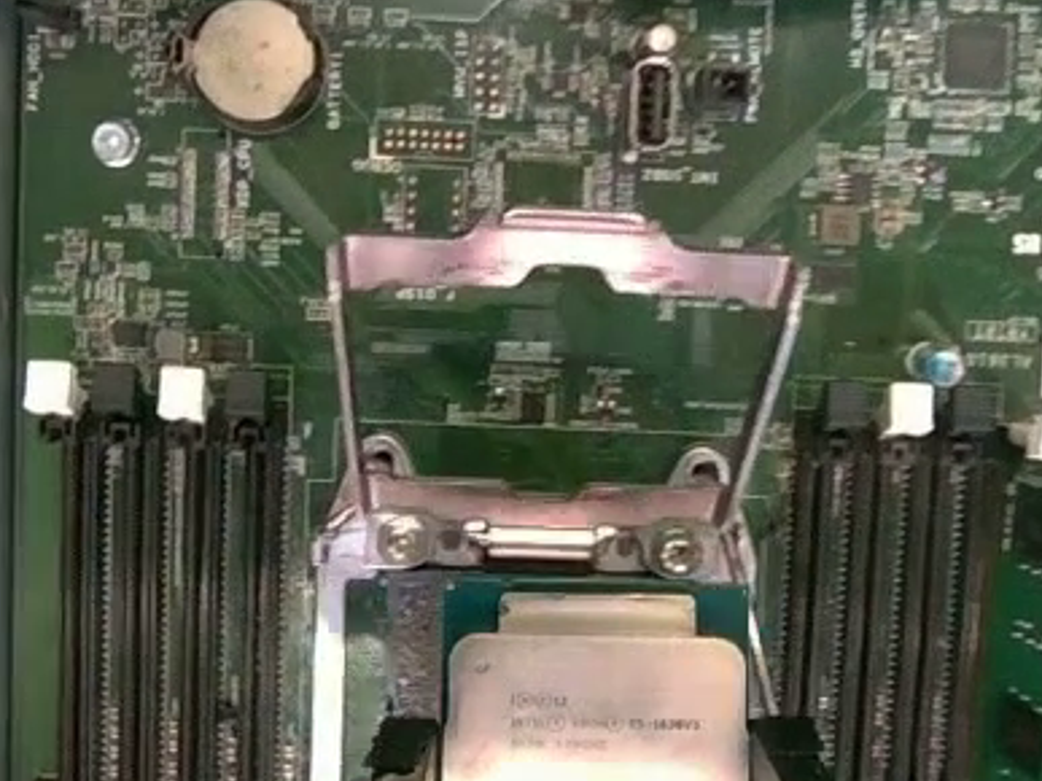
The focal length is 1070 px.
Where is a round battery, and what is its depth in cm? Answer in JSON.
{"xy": [257, 57], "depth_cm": 17.3}
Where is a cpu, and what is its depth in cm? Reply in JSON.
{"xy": [585, 750], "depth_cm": 14.9}
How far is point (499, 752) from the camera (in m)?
0.15
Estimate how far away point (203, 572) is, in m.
0.18
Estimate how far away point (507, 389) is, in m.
0.18
